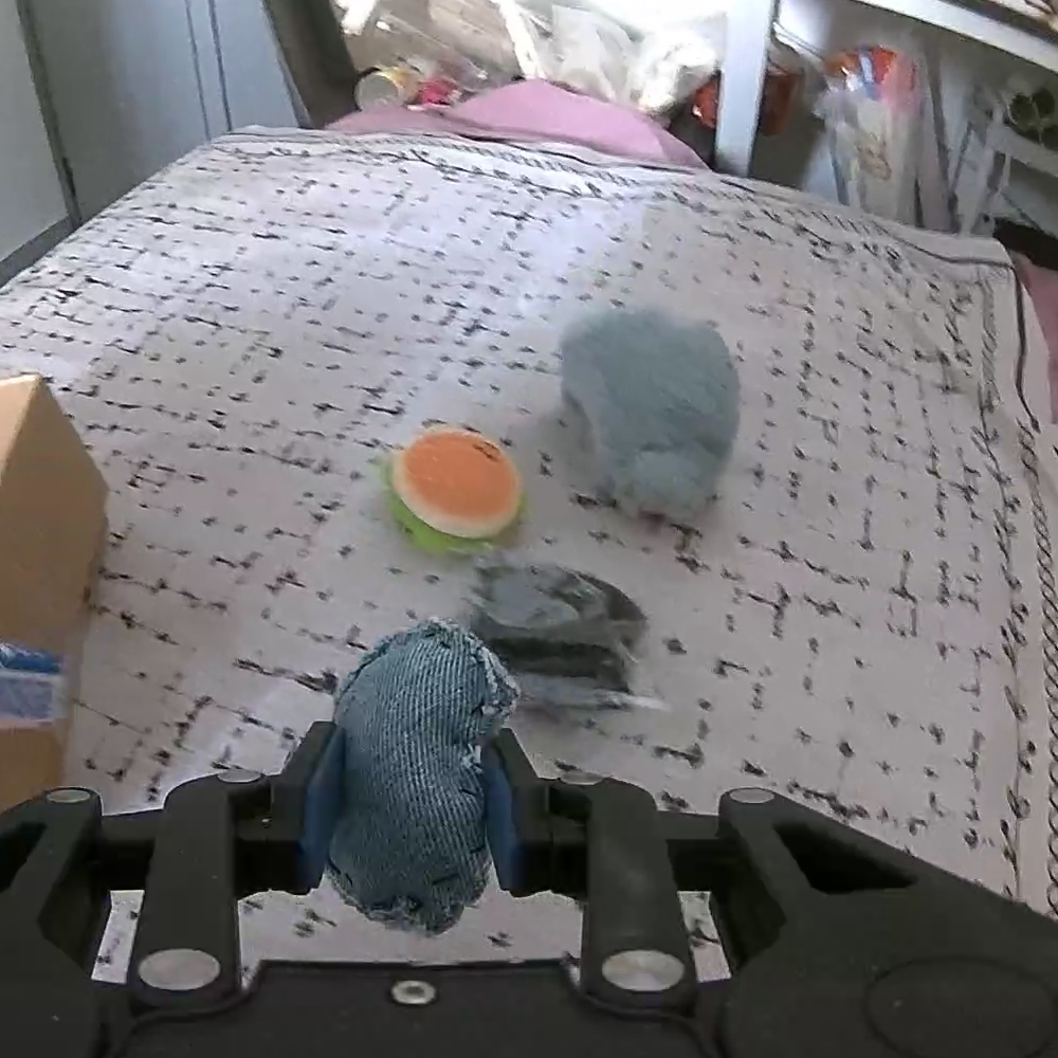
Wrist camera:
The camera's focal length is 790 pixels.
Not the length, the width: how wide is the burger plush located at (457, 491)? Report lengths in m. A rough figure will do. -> It measures about 0.05 m.
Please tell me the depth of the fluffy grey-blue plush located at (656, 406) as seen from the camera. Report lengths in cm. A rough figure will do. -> 30 cm.
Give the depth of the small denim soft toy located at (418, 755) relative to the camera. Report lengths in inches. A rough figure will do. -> Close to 5 in.
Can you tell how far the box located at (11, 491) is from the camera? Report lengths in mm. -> About 270 mm from the camera.
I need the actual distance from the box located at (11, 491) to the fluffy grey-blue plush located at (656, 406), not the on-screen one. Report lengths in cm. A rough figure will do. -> 25 cm
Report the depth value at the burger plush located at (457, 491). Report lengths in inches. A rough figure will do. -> 13 in or so.
